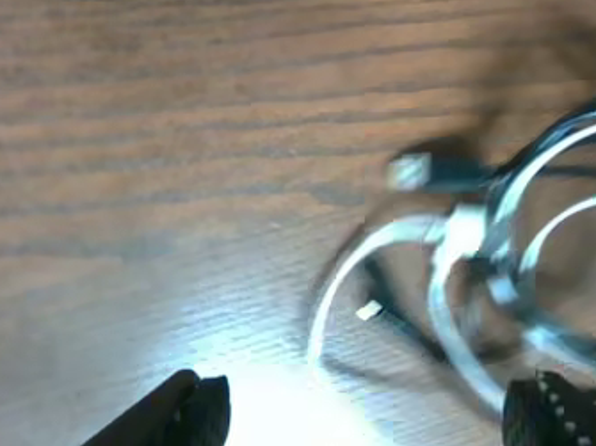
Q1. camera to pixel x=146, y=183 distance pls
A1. 23.3 cm.

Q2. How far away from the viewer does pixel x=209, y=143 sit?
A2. Estimated at 23.5 cm.

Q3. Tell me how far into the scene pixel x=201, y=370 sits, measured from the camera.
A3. 24.8 cm from the camera.

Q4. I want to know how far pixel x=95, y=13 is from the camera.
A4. Maybe 21.9 cm.

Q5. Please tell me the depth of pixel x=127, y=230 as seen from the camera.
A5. I'd estimate 23.4 cm.

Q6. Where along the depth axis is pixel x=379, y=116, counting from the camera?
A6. It's about 24.7 cm away.

